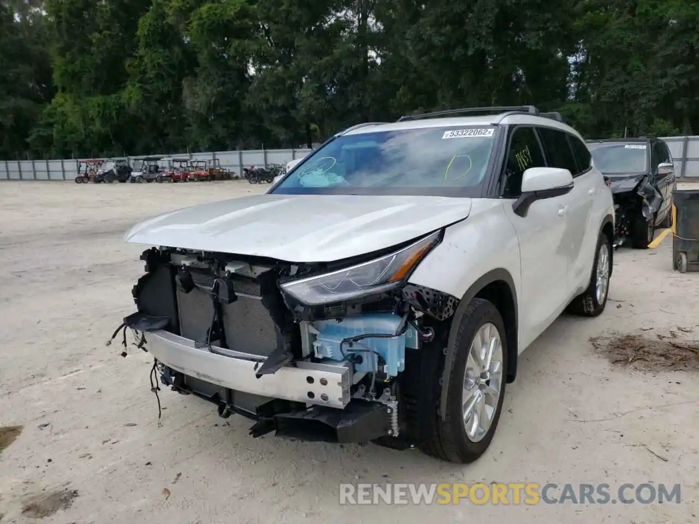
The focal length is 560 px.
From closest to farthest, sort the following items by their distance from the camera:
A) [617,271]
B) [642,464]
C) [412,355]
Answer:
1. [412,355]
2. [642,464]
3. [617,271]

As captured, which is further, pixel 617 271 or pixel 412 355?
pixel 617 271

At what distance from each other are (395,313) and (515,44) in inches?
1254

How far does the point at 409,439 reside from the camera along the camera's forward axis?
2656 millimetres

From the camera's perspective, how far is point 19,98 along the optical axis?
59500 millimetres

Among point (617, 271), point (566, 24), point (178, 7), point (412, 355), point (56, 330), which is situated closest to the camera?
point (412, 355)

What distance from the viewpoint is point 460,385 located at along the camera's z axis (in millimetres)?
2721

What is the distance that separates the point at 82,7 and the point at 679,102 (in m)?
51.8

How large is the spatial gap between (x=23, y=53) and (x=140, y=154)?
64.2 feet

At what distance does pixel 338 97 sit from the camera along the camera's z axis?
40781 millimetres

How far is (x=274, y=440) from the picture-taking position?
3.39m

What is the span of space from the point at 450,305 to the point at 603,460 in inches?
54.0

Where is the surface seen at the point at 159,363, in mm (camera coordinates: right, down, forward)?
(-1119, 599, 3312)

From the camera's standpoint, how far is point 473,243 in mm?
2840

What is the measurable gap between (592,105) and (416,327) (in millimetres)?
38417

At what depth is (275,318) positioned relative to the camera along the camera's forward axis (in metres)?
2.50

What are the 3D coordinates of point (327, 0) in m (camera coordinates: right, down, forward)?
(-1.62, -19.11, 41.22)

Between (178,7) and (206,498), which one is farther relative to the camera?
(178,7)

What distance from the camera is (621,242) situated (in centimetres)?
898

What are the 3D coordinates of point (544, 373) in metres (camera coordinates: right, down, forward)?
(1.46, 0.83, 4.22)

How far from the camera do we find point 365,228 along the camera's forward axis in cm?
264

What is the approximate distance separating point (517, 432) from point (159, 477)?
2.08 m

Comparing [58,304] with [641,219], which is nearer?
[58,304]
